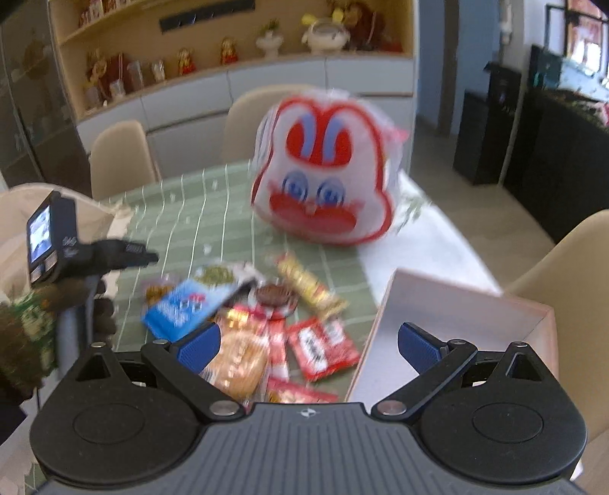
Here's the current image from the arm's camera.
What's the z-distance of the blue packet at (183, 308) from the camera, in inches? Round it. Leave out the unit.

12

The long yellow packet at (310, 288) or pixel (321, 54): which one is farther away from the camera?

pixel (321, 54)

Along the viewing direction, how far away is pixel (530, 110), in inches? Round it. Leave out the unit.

53

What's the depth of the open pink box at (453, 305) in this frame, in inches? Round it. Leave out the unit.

11

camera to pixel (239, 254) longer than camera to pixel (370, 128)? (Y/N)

Y

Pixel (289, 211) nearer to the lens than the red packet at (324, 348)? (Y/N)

N

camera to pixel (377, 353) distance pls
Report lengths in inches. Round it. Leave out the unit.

11

